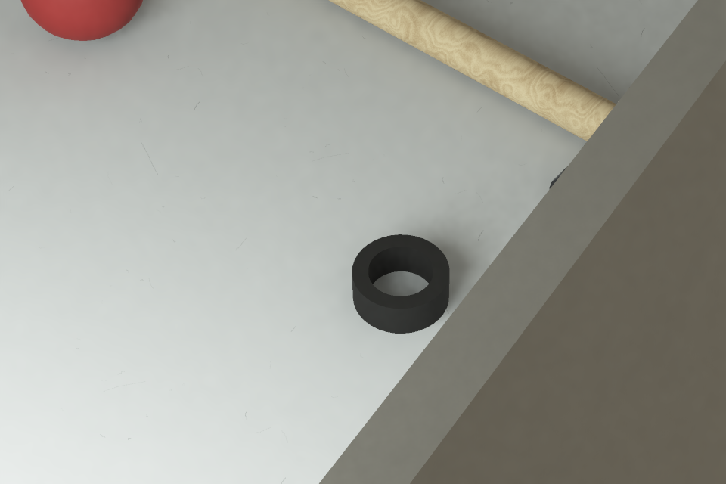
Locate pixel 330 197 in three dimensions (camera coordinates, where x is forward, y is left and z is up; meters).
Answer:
(0.987, 0.017, 0.023)

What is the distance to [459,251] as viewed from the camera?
3.152 feet

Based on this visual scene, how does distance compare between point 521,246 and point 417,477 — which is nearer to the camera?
point 417,477

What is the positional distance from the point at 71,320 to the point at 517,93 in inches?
10.48

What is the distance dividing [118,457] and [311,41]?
0.967ft

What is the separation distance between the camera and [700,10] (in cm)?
61.0

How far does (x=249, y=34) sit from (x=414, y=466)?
607 millimetres

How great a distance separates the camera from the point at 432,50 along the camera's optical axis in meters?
1.039

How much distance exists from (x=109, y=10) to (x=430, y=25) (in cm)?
17.5

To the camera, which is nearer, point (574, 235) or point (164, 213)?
point (574, 235)

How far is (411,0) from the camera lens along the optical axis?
41.30 inches

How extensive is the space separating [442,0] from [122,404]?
326mm

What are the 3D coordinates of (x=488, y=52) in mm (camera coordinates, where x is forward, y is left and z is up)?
(1021, -67, 102)

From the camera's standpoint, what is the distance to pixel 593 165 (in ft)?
1.854

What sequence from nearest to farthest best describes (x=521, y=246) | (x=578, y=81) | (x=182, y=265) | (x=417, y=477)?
(x=417, y=477) → (x=521, y=246) → (x=182, y=265) → (x=578, y=81)

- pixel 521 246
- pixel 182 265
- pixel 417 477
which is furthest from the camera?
pixel 182 265

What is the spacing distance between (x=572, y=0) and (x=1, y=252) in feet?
1.167

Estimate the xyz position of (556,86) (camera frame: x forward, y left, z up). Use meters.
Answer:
(1.002, -0.102, 0.082)

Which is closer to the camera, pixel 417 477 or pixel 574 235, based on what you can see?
pixel 417 477

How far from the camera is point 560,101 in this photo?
3.277ft

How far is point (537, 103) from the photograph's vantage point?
100.7 centimetres

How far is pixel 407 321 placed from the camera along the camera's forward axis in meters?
0.919

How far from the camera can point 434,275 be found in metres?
0.925
